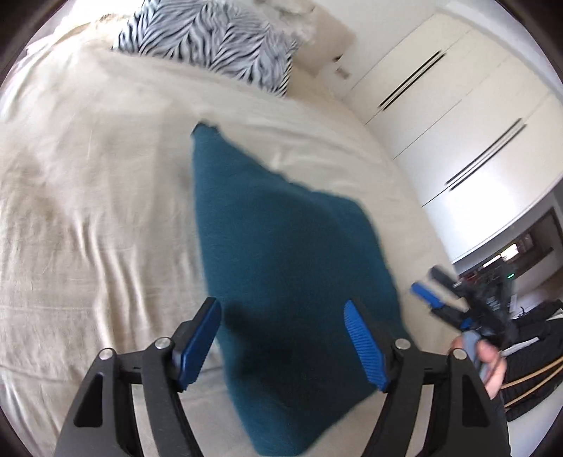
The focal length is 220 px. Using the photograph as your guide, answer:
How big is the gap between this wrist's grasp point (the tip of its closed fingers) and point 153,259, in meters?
0.11

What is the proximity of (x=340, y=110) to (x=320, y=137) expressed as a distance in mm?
603

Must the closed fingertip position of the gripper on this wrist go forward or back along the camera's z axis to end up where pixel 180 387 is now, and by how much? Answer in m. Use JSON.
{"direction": "back", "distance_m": 0.073}

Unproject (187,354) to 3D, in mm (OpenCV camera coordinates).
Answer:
(-35, 41, 66)

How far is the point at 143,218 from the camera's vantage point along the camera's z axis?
0.16m

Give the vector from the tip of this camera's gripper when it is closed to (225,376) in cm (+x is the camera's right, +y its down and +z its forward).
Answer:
(-4.1, 6.3, 0.2)

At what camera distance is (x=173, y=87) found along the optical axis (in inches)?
10.93

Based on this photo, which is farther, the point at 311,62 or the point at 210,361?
the point at 311,62

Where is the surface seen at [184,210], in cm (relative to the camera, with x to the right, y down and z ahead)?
(-9.3, -3.2, 19.1)

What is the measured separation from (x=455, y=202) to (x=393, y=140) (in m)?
0.78

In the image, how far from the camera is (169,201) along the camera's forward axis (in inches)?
7.28

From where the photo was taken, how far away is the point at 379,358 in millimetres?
66

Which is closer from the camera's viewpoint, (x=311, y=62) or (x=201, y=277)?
(x=201, y=277)

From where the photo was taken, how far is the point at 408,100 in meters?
1.37

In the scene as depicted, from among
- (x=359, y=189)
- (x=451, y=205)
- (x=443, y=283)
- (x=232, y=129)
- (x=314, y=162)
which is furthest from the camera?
(x=451, y=205)

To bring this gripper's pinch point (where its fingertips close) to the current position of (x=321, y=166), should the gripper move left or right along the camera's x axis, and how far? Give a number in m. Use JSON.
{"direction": "right", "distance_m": 0.078}

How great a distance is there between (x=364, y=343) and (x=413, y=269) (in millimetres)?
432

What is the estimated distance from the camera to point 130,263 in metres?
0.14

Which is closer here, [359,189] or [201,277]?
[201,277]

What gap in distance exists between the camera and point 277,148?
344mm

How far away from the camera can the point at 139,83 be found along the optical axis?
23.3 cm

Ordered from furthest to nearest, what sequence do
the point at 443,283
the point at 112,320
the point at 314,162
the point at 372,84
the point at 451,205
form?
the point at 372,84 > the point at 451,205 > the point at 314,162 > the point at 443,283 > the point at 112,320

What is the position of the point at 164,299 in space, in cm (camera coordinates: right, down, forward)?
(-9.0, 4.3, 14.3)

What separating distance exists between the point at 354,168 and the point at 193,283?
0.49 metres

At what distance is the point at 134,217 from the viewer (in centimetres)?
15.7

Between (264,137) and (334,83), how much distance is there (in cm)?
208.3

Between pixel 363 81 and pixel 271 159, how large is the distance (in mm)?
2247
